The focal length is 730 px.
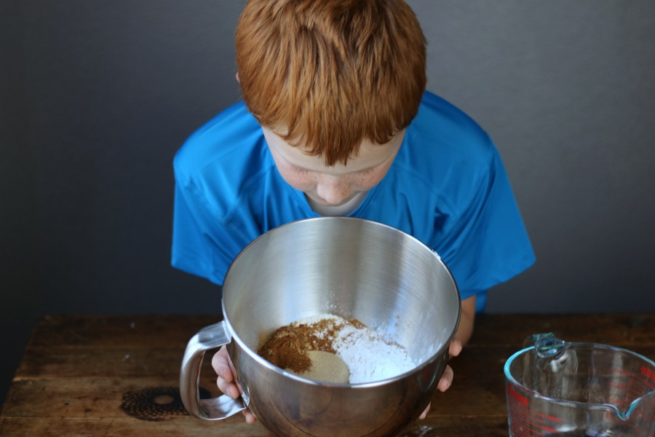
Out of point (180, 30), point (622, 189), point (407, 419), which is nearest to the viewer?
point (407, 419)

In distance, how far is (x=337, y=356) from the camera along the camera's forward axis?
2.49ft

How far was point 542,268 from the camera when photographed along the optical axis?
1.55 m

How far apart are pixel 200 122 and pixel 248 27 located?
0.63 meters

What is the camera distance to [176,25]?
1210 mm

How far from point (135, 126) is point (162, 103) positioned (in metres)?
0.07

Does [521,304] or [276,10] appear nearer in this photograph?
[276,10]

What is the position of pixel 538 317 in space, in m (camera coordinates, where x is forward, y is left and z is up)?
(1.03, -0.30, -0.14)

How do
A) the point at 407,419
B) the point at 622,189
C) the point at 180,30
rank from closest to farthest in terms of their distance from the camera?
the point at 407,419
the point at 180,30
the point at 622,189

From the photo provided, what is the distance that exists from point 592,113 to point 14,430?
1096 millimetres

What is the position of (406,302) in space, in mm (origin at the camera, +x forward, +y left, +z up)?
(796, -86, -92)

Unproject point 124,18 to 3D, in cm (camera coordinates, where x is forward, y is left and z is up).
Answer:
(120, 33, 33)

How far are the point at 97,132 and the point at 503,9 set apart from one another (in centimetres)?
74

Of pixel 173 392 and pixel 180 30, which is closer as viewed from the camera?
pixel 173 392

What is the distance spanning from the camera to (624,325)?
3.33 feet

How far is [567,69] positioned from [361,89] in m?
0.79

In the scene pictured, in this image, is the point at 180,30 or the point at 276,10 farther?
the point at 180,30

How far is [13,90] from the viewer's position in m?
1.25

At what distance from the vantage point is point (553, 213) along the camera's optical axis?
148 cm

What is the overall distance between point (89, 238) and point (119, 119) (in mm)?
263

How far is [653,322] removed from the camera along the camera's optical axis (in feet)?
3.35

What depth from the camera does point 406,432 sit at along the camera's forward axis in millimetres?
832

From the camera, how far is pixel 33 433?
83 centimetres
